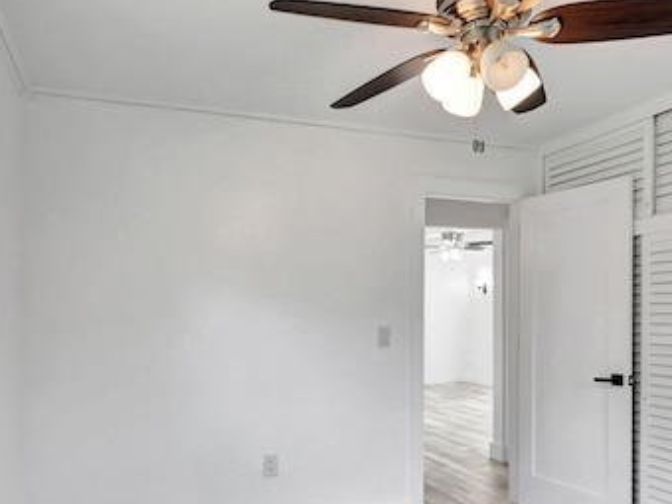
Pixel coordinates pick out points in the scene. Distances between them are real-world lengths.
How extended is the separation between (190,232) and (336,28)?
1.35 m

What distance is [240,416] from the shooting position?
307 centimetres

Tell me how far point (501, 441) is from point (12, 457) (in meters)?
3.70

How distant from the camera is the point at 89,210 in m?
2.91

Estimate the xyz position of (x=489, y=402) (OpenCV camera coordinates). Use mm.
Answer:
(2031, 2001, 7621)

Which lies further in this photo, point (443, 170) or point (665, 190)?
point (443, 170)

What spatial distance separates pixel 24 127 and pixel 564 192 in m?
2.91

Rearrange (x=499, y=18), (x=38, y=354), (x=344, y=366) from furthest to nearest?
(x=344, y=366) → (x=38, y=354) → (x=499, y=18)

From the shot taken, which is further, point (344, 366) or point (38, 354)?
point (344, 366)

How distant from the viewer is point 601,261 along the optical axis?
320 cm

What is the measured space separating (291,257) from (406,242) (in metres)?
0.71

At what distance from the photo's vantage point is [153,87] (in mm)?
2868

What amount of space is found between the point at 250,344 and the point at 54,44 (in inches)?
65.4

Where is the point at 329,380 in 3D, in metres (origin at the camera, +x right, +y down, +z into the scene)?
(-0.04, 0.73, 3.26)

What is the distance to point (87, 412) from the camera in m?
2.83

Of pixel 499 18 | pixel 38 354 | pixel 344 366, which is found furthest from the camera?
pixel 344 366

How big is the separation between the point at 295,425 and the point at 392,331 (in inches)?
30.7

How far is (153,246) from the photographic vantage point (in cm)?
300

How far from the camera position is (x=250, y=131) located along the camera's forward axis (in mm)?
3214

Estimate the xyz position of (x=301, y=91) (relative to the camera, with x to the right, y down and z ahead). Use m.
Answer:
(-0.17, -0.78, 2.90)

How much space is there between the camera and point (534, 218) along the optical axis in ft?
11.9

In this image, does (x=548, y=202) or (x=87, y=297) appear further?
(x=548, y=202)

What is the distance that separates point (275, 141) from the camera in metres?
3.26
